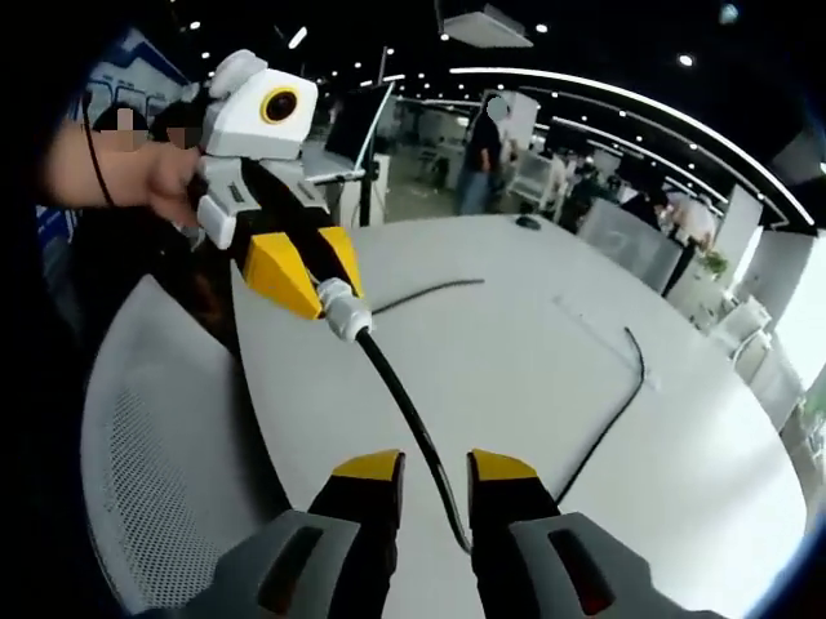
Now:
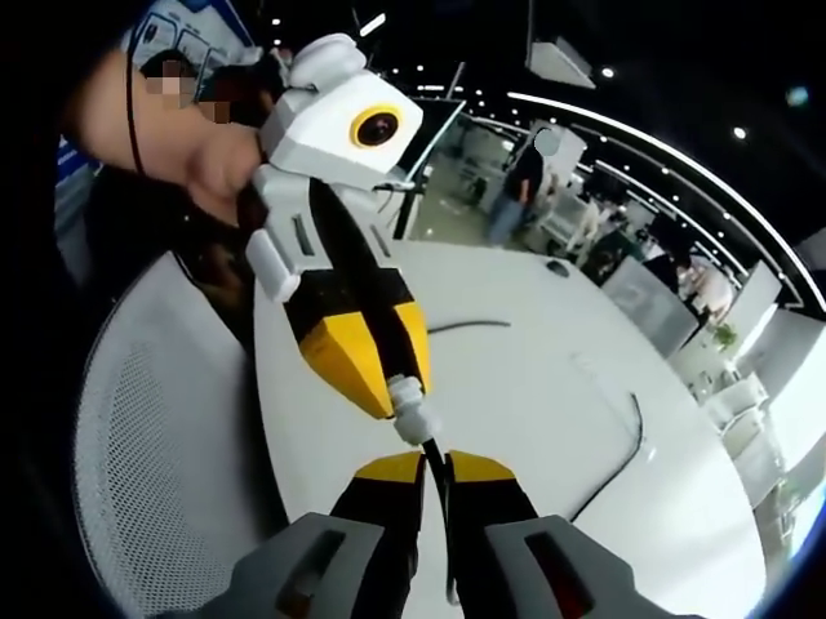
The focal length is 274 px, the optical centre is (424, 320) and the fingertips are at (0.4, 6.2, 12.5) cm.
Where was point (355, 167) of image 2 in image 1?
[272, 140]
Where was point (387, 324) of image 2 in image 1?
[313, 245]
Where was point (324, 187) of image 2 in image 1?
[254, 163]
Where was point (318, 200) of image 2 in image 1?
[248, 172]
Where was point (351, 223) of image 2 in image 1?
[279, 182]
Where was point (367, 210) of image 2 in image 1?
[292, 173]
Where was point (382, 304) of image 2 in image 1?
[308, 231]
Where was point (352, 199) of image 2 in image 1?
[278, 167]
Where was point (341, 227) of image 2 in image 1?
[268, 185]
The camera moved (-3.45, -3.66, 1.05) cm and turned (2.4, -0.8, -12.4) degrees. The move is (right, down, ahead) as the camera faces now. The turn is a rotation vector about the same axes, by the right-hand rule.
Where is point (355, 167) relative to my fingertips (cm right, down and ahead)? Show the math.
In image 1: (272, 140)
Lens distortion: too large to triangulate
Depth ≈ 13.2 cm
Right of the camera ≈ -3.9 cm
Down from the camera ≈ -8.6 cm
From the fingertips = (right, down, depth) − fingertips = (-3.9, -8.6, 13.2) − (0.4, 6.2, 12.5) = (-4.3, -14.8, 0.7) cm
Between the fingers? no
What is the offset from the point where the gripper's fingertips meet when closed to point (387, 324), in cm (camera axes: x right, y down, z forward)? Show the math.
In image 1: (313, 245)
Lens distortion: too large to triangulate
Depth ≈ 13.1 cm
Right of the camera = (x − centre x) × depth / focal length = (387 − 424) × 13.1 / 274 = -1.8 cm
Down from the camera = (y − centre y) × depth / focal length = (324 − 320) × 13.1 / 274 = 0.2 cm
From the fingertips = (right, down, depth) − fingertips = (-1.8, 0.2, 13.1) − (0.4, 6.2, 12.5) = (-2.2, -6.0, 0.6) cm
Between the fingers? no
